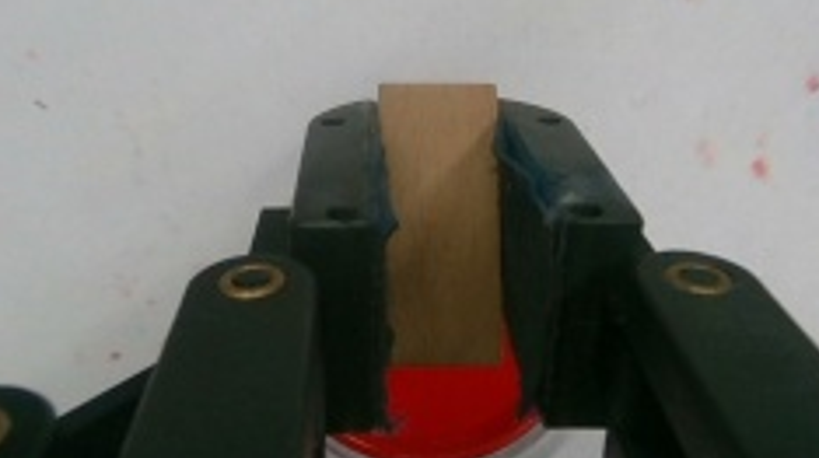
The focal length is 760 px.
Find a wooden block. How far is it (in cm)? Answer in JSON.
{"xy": [439, 120], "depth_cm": 10.7}
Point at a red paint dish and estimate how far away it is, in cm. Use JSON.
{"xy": [460, 421], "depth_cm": 17.0}
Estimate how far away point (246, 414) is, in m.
0.06
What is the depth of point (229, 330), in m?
0.07
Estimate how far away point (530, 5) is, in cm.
21.4
